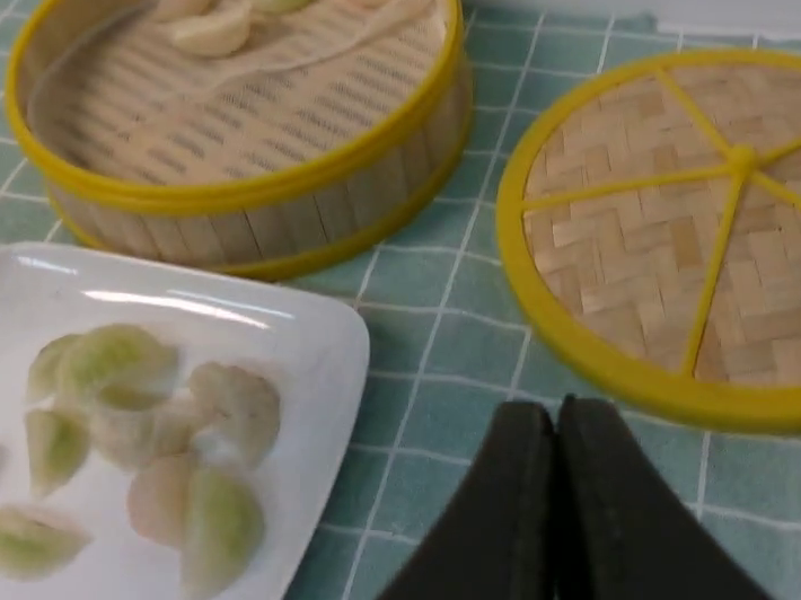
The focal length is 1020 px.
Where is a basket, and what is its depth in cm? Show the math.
Location: (285, 195)
Edges: (14, 133), (466, 59)
Span in pixels = √((466 − 14)² + (133 − 59)²) = 458 px
Actual span ≈ 24.7 cm
Depth = focal length × actual span / span in pixels = 1020 × 24.7 / 458 = 55.0 cm
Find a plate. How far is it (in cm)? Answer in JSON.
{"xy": [40, 291], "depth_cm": 55.3}
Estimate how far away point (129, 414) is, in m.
0.492
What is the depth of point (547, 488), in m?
0.095
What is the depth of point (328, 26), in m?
0.659
